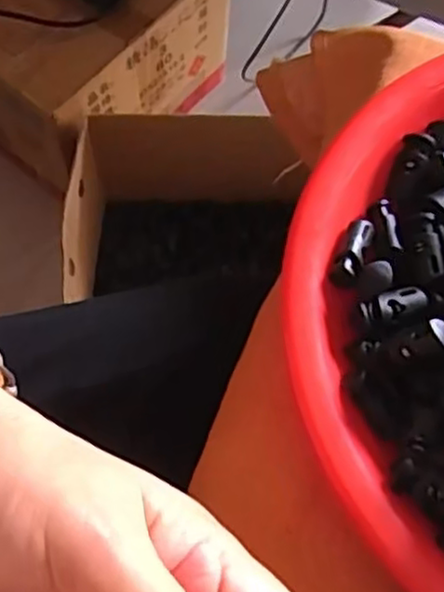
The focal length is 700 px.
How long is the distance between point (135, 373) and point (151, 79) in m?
0.55

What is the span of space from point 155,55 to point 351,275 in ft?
1.86

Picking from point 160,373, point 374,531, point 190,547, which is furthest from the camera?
point 160,373

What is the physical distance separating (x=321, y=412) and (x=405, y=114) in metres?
0.14

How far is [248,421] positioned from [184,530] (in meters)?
0.10

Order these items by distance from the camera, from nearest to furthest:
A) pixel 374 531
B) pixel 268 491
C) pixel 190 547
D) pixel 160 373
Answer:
pixel 190 547, pixel 374 531, pixel 268 491, pixel 160 373

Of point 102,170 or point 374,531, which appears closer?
point 374,531

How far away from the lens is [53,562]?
0.527 ft

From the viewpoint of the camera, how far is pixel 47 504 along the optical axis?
6.52 inches

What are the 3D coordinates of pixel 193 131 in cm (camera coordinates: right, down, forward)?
(-3.2, -17.0, 73.0)

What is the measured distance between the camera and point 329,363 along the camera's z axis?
256mm

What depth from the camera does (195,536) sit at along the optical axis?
0.19 meters

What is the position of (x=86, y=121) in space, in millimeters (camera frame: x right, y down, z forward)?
(-140, -177, 705)

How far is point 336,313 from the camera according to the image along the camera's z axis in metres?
0.27

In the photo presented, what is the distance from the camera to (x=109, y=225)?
2.764ft

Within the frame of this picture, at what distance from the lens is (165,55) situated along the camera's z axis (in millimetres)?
777

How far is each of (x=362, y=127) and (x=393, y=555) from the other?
0.17 meters

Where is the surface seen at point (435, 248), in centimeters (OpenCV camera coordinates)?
(8.0, -1.8, 27.3)

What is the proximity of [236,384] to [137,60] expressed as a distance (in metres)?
0.54

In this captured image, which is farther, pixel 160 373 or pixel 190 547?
pixel 160 373

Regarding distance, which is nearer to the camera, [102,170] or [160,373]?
[160,373]

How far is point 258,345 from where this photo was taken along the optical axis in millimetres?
304

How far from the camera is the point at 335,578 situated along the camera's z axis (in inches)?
9.74
